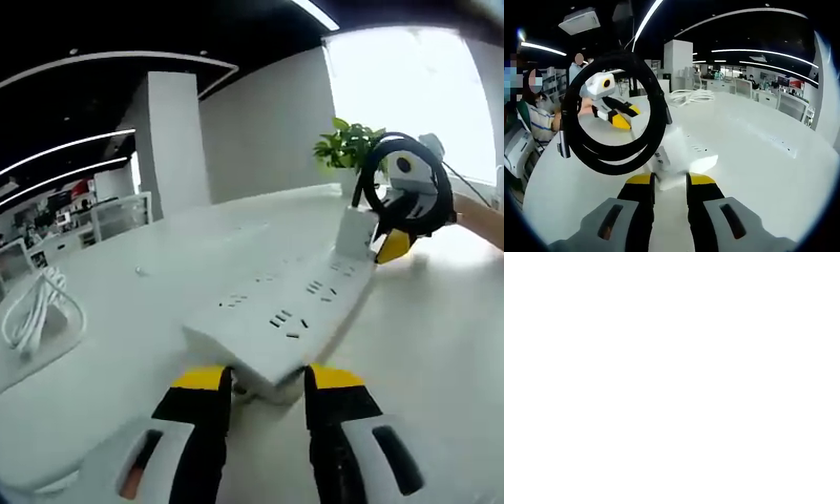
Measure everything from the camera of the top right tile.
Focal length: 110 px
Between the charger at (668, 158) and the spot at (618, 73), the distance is 754 mm.
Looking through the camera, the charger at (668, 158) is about 110 mm away.
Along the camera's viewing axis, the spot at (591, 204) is 84 mm out.
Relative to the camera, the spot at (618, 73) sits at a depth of 643 mm.
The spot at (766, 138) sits 231 mm from the camera.
